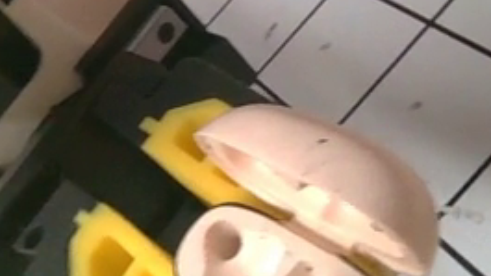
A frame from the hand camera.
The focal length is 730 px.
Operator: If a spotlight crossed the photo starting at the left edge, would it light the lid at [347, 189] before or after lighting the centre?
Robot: After.
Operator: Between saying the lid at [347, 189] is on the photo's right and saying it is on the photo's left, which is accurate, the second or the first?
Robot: The first.
